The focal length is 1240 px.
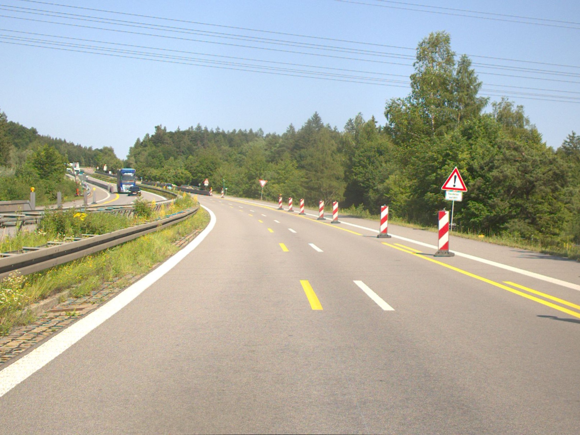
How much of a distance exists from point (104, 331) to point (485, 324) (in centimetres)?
441

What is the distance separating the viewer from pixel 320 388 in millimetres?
9574

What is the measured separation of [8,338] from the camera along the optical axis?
42.4 ft

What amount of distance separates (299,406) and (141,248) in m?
19.2

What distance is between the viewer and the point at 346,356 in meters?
11.6

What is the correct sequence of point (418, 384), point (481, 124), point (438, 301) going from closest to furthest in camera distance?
point (418, 384), point (438, 301), point (481, 124)

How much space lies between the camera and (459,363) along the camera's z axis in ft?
36.6

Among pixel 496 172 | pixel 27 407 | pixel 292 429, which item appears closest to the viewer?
pixel 292 429

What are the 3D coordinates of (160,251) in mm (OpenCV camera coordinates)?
(-3069, 807, 29476)

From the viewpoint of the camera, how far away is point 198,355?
38.3 ft

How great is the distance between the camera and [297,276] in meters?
22.8

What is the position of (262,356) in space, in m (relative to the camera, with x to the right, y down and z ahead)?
(-0.26, 1.29, 11.67)

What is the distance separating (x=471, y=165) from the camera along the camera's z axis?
6299 centimetres

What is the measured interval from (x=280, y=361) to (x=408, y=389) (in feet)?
6.11

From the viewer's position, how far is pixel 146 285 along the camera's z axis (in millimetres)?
20085

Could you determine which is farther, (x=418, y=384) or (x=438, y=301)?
(x=438, y=301)

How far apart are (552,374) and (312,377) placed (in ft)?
6.75

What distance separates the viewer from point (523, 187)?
54.6 metres

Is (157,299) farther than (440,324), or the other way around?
(157,299)

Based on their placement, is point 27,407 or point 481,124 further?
point 481,124

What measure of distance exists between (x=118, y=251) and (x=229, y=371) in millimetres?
12884

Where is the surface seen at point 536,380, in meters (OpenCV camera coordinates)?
(2.01, 1.32, 10.17)

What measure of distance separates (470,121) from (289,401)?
209 ft
